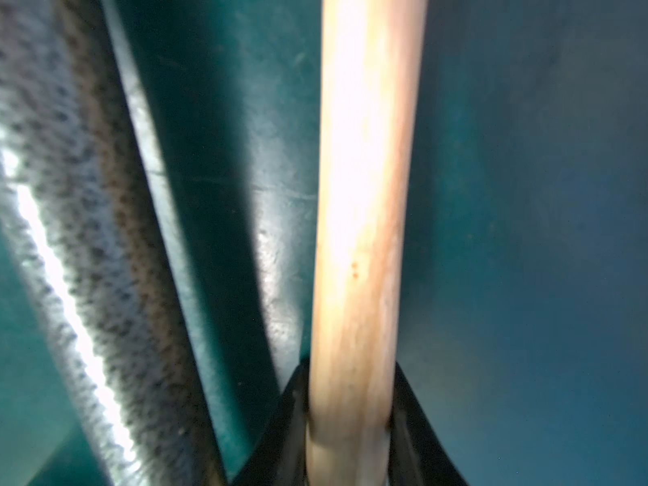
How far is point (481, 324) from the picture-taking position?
0.281 ft

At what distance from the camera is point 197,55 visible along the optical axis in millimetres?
65

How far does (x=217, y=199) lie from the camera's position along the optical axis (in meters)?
0.077

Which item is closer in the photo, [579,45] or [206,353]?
[579,45]

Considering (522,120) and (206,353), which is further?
(206,353)

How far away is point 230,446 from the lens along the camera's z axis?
109 millimetres

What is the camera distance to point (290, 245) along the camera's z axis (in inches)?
3.15

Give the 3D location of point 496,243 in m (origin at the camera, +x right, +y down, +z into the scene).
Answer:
(0.050, 0.000, 0.076)

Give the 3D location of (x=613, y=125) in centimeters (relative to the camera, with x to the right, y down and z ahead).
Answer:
(7.4, -2.8, 6.4)

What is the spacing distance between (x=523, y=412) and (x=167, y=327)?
0.120m

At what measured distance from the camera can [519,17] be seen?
5.8 centimetres

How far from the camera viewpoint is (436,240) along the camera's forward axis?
0.077 metres

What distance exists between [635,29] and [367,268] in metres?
0.081

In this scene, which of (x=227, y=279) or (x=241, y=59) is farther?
(x=227, y=279)

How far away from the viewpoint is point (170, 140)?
72 millimetres

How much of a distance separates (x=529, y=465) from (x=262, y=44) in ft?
0.538
